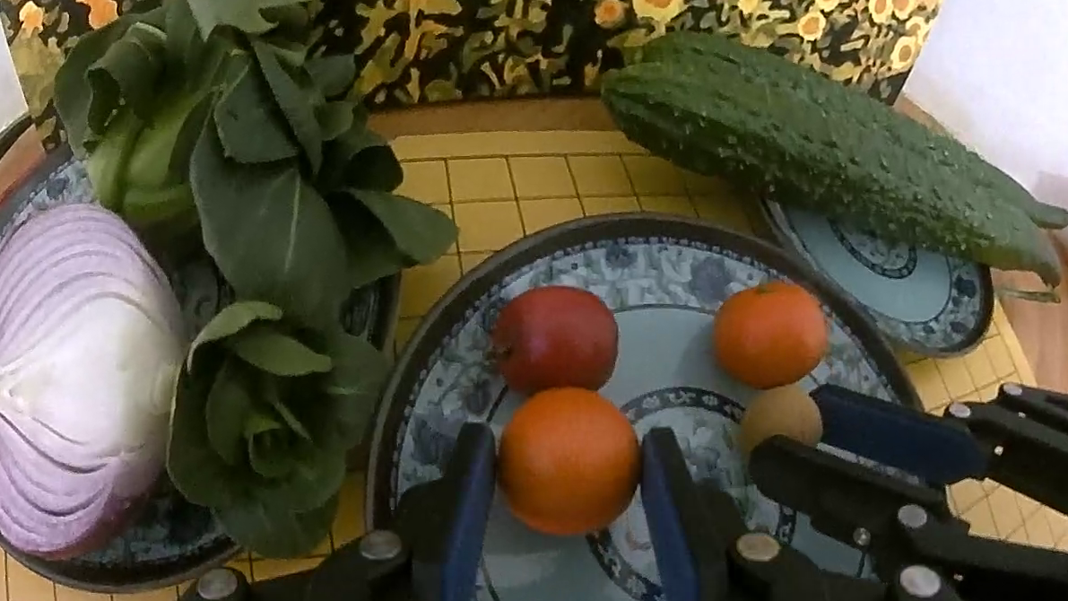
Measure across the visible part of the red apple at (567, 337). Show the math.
True size: about 3.1 cm
Opposite edges: (492, 342), (617, 334)
Size in the image = sqrt((617 - 492)^2 + (342 - 334)^2) = 125 px
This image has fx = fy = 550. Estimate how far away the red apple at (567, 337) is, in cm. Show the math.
Distance = focal length * true size / size in the image = 550 * 3.1 / 125 = 13.6 cm
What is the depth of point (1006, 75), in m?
0.276
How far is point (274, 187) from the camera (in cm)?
11.1
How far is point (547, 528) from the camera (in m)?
0.114
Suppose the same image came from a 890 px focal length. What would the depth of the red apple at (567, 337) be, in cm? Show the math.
Distance = focal length * true size / size in the image = 890 * 3.1 / 125 = 22.1 cm
